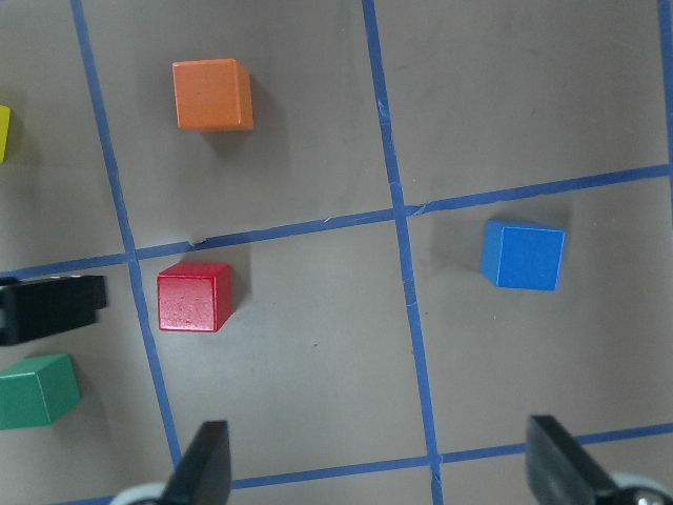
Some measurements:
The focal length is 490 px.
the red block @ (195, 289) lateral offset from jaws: Left by 12 cm
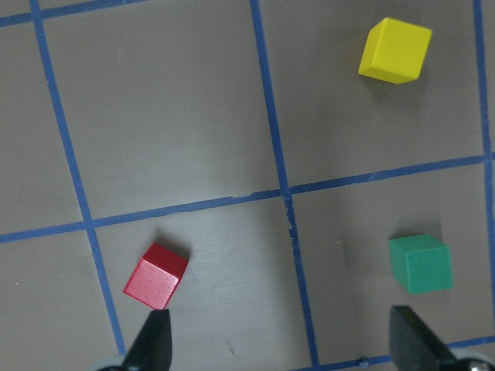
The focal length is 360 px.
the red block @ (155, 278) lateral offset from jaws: Left by 11 cm
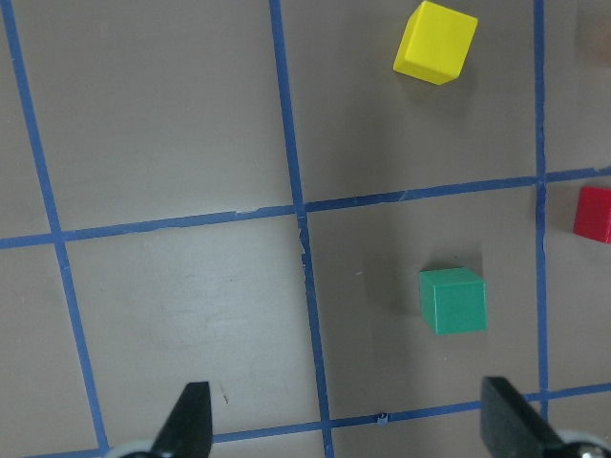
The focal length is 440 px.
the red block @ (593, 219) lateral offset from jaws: Right by 27 cm
